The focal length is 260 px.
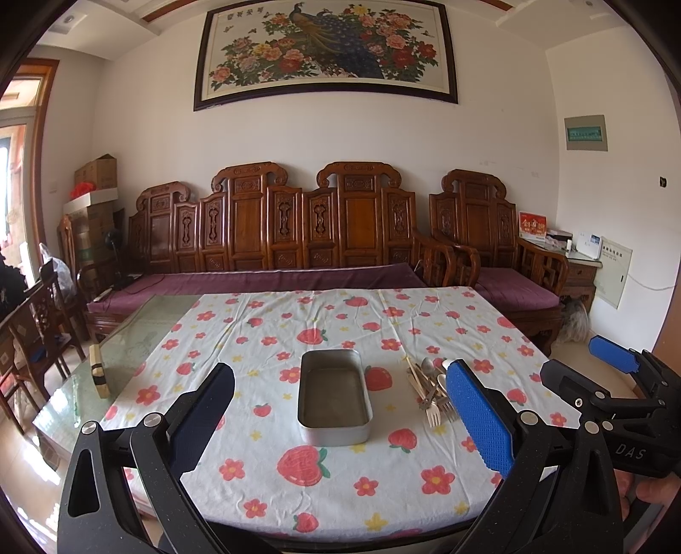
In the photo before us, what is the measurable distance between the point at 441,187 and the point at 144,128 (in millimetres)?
2261

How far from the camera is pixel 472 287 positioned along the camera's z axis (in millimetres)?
1086

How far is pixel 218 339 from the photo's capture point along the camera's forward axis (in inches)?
26.56

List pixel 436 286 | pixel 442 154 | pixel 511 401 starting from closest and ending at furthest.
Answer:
pixel 511 401 → pixel 436 286 → pixel 442 154

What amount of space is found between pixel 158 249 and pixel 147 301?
900mm

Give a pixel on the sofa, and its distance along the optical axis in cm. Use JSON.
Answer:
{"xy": [273, 222], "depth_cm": 154.2}

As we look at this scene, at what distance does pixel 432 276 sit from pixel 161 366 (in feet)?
3.933

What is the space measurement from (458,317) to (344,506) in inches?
25.80

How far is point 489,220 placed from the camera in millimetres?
1546

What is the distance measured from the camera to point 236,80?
1232mm

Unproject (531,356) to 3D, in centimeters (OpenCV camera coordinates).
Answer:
(51.9, 17.8, 55.6)

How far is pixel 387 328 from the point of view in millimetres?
726

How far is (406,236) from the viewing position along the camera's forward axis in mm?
1569

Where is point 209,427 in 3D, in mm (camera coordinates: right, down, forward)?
(-52, 54, 84)

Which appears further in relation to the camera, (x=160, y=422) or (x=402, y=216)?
(x=402, y=216)

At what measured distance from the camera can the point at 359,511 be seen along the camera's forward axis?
26.7 cm

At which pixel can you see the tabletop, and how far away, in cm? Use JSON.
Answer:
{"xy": [263, 324], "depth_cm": 74.8}

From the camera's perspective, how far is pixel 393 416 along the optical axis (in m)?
0.440

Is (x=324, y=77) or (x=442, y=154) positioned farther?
(x=442, y=154)
